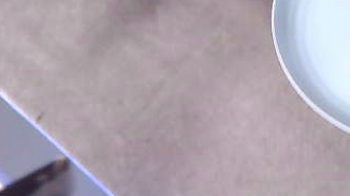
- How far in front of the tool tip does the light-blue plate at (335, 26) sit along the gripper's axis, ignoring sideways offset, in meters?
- About 0.233 m
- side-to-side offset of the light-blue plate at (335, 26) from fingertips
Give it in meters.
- 0.074 m right
